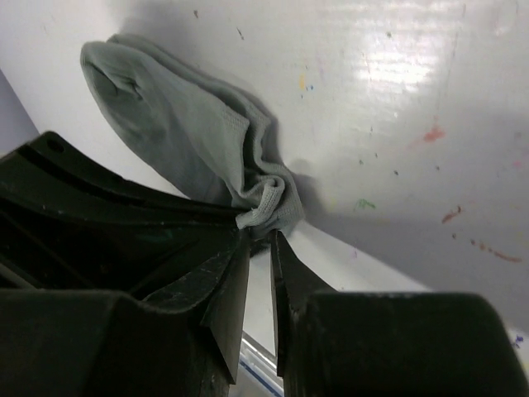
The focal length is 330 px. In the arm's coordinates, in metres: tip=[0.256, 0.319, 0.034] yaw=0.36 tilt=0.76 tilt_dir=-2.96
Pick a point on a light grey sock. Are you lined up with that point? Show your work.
Light grey sock: at (178, 127)
Where the gripper would land if lowered straight down: (268, 230)
Offset right in the image ≈ -0.068 m
Offset up in the image ≈ 0.026 m
Image right, in the arm's axes = (cos(yaw), sin(yaw)) = (cos(0.36), sin(0.36)) = (0.936, 0.352)
Image up, in the arm's axes = (-sin(yaw), cos(yaw)) = (-0.352, 0.936)
Move = offset right · image right + offset up · image up = -0.068 · (0.936, 0.352) + 0.026 · (-0.352, 0.936) = (-0.073, 0.000) m
Goal = tip + move = (0.256, 0.319) + (-0.073, 0.000) = (0.183, 0.319) m
Distance to move = √((-0.073)² + 0.000²) = 0.073 m
Lined up (within 0.02 m)? 0.073 ≥ 0.02, so no
